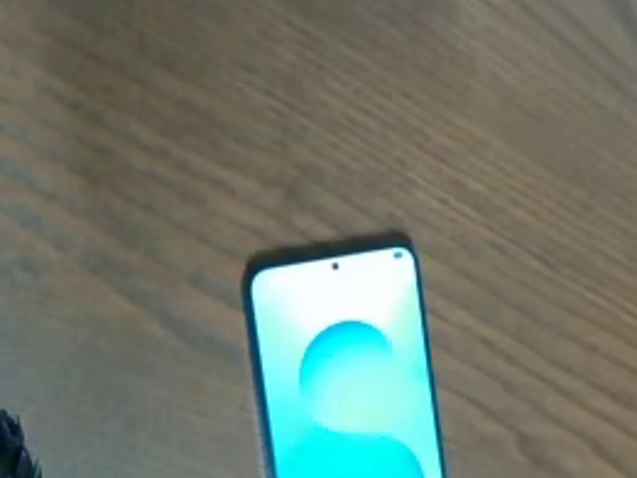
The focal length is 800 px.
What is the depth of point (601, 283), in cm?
39.9
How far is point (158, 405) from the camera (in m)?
0.297
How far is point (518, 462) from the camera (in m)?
0.371
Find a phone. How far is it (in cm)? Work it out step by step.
Position in the image: (334, 300)
Endpoints: (267, 454), (440, 431)
Size in pixels = √((440 - 267)² + (454 - 431)²) = 175 px
Physical size ≈ 7.5 cm
Depth = focal length · physical size / size in pixels = 800 · 7.5 / 175 = 34.3 cm
